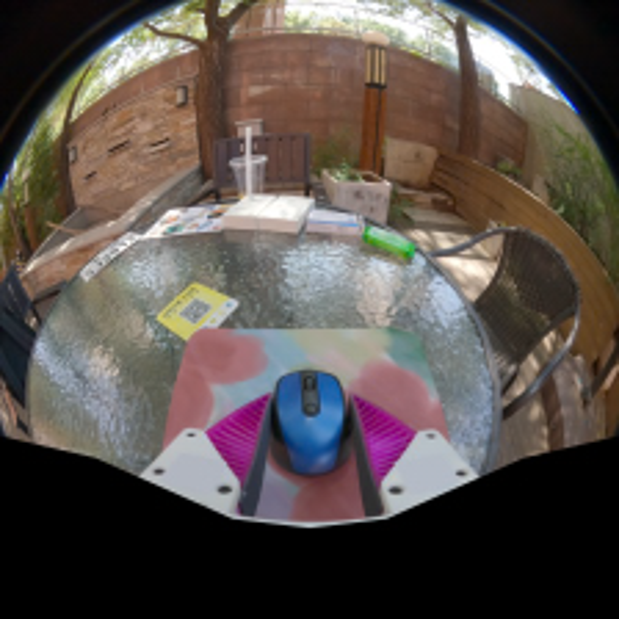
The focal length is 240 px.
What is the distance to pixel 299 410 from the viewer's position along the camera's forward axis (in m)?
0.161

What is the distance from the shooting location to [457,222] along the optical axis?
2.398 m

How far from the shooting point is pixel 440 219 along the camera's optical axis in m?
2.389

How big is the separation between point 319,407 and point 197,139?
3313 mm

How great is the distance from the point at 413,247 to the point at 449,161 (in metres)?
3.296

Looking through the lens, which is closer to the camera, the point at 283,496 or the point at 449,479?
the point at 449,479

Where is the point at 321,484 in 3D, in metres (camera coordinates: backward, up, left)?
(-0.147, -0.134, -0.009)

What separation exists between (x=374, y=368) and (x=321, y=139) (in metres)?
3.360

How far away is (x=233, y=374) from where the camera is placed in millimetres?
216

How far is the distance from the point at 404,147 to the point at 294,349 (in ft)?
11.446

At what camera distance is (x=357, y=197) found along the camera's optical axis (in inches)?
59.25

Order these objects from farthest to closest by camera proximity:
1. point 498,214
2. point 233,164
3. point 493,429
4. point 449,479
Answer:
1. point 498,214
2. point 233,164
3. point 493,429
4. point 449,479

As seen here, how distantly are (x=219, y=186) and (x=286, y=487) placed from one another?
122.7 cm

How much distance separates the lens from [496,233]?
0.647m

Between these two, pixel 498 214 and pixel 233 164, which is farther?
pixel 498 214

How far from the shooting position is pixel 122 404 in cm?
17.8

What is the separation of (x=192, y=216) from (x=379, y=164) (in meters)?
1.985

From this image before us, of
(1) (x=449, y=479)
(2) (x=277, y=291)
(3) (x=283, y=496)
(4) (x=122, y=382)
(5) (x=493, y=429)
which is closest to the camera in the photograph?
(1) (x=449, y=479)

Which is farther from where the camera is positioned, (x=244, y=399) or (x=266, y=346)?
(x=266, y=346)

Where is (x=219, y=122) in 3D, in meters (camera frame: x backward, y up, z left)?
(-2.136, 2.287, 1.111)

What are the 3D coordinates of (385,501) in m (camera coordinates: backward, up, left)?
(-0.063, -0.071, -0.028)

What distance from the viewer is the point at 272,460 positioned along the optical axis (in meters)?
0.161

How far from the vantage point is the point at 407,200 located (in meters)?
2.606
